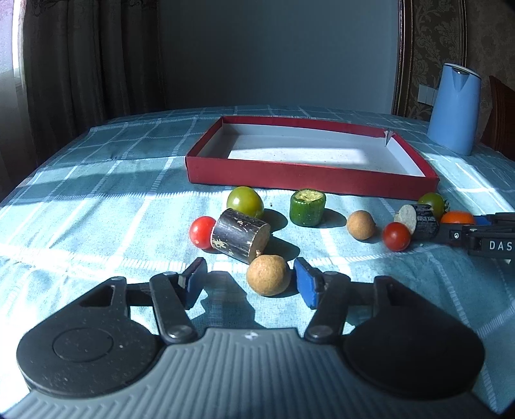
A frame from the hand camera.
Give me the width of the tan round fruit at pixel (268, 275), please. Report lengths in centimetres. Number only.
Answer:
2.7
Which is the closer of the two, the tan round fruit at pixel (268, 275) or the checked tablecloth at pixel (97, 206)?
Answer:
tan round fruit
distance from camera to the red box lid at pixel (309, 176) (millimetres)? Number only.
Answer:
249
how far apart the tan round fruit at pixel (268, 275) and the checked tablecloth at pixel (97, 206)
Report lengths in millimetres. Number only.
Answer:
215
